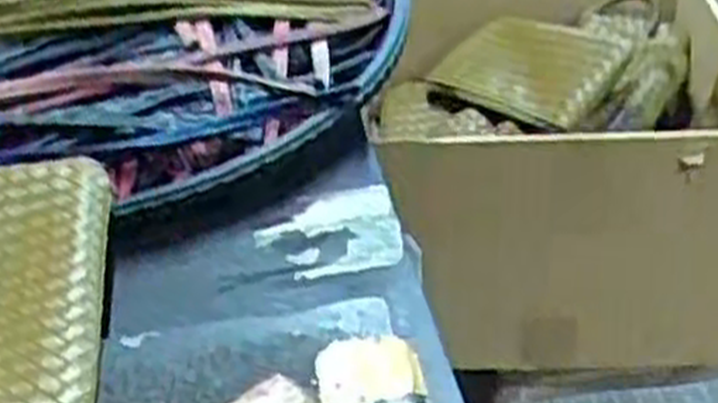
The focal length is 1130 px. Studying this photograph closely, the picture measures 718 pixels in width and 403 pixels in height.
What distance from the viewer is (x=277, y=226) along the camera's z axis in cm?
64.3

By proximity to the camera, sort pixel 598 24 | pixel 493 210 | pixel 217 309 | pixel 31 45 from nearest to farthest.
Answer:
1. pixel 217 309
2. pixel 31 45
3. pixel 493 210
4. pixel 598 24

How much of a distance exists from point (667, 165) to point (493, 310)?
200mm

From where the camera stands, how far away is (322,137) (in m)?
0.682

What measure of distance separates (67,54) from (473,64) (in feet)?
1.700

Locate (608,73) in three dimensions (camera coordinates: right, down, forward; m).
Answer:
(0.209, -0.107, 0.942)

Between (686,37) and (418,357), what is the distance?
68.6 centimetres

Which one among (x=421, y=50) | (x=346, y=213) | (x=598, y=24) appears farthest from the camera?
(x=421, y=50)

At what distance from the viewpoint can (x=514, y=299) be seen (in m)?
0.941

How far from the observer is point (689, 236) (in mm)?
895

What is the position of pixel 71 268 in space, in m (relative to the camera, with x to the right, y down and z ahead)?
(-0.143, 0.033, 0.560)

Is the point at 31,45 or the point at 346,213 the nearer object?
the point at 346,213

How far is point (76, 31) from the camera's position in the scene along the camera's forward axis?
0.739 m

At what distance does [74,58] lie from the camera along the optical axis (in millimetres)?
715

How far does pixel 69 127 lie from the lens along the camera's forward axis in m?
0.681

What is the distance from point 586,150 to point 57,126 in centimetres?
38.3

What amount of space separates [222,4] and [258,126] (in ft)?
0.408

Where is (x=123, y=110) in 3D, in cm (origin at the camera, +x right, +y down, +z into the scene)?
(-14.5, -5.6, 69.3)

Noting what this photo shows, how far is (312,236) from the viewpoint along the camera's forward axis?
2.095 ft

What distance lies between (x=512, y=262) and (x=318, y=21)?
279 millimetres

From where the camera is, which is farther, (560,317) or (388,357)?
(560,317)

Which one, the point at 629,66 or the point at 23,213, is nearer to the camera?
the point at 23,213

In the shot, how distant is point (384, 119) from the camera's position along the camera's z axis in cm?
115.6
